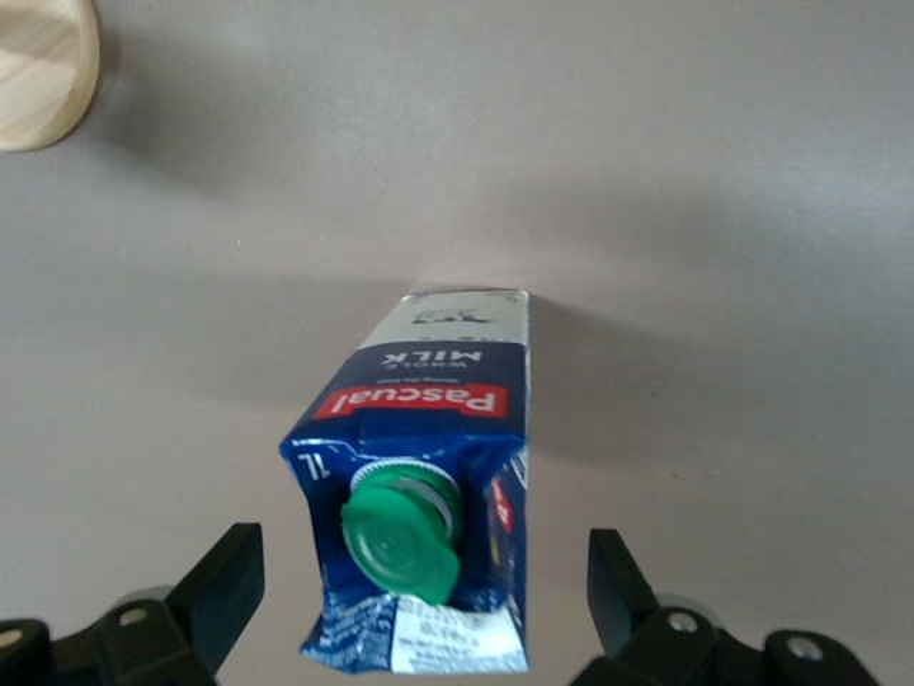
| vertical fingertip jog to the green cap in wrist frame | up by 2.4 cm |
| sideways offset of the green cap from fingertips | left by 0.4 cm |
